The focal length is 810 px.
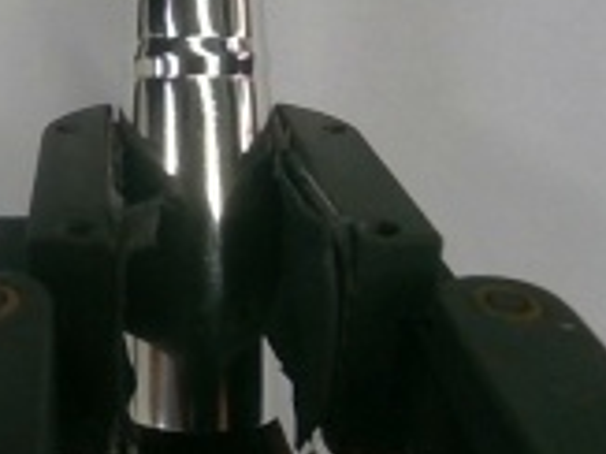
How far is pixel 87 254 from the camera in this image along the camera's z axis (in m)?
0.069

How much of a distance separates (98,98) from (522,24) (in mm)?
83

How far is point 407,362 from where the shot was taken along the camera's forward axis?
0.077 metres

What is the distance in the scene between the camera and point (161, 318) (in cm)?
8.7

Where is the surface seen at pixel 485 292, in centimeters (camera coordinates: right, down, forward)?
(1.5, 0.5, 7.5)

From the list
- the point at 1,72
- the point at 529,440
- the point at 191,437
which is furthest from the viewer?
the point at 1,72

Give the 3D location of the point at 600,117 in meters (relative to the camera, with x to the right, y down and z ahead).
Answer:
(0.054, -0.021, 0.167)

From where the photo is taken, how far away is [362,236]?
0.240ft

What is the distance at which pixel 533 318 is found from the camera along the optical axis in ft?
0.236

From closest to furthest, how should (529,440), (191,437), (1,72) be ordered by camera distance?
1. (529,440)
2. (191,437)
3. (1,72)

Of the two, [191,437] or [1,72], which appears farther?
[1,72]

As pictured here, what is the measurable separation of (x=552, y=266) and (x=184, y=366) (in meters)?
0.099

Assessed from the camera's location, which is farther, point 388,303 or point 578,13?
point 578,13

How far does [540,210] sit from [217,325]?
3.78 inches

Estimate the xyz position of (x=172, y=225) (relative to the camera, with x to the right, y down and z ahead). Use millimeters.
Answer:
(-14, 0, 87)

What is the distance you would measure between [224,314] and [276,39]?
8.4cm

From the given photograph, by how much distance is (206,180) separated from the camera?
0.087 m

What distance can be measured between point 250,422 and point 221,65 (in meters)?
0.038

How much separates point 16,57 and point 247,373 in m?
0.093

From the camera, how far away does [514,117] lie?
16.5 cm

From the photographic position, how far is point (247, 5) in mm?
85

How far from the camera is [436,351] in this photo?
0.235 feet

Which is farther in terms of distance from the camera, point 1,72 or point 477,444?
point 1,72
